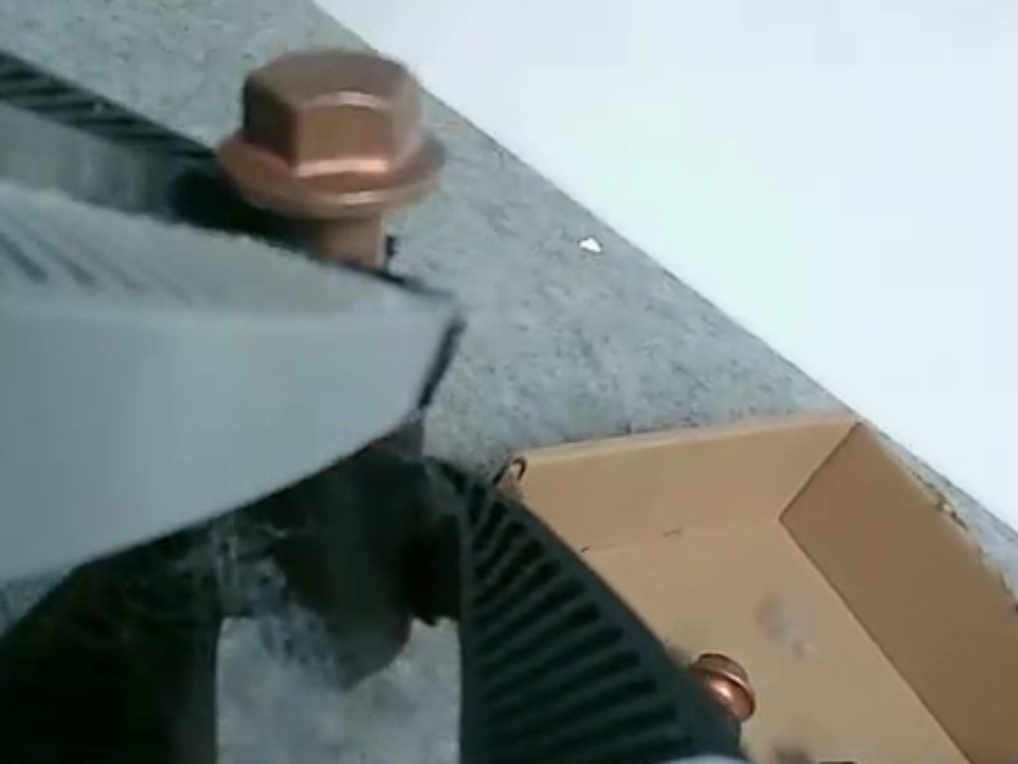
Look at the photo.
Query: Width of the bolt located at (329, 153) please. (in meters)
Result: 0.019 m, roughly.
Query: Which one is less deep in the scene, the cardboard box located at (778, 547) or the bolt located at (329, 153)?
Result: The bolt is the nearer one.
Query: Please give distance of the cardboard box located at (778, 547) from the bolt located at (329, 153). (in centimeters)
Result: It's about 30.6 cm.
